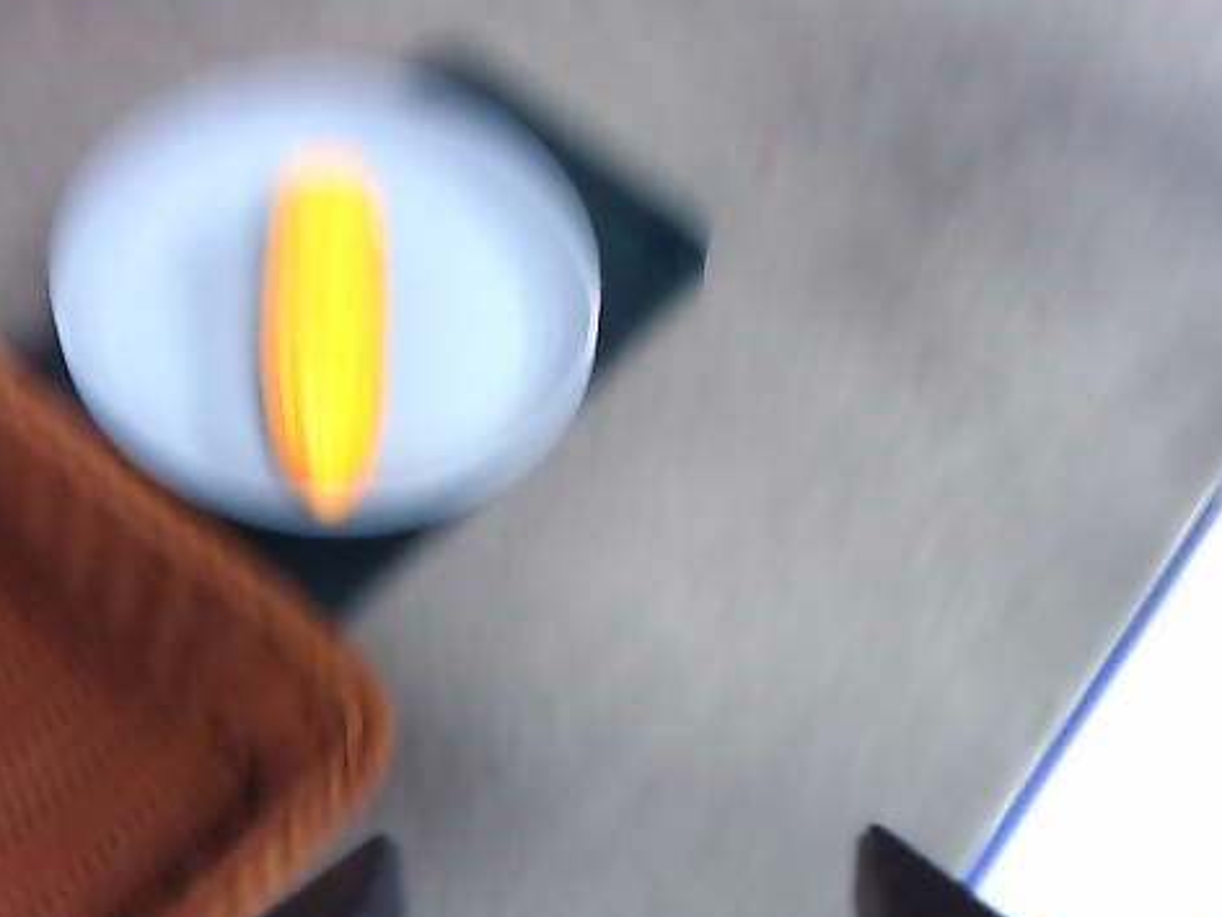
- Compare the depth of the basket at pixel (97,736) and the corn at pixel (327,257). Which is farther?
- the corn
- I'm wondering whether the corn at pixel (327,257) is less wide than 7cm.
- yes
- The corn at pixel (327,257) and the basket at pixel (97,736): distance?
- 8.0in
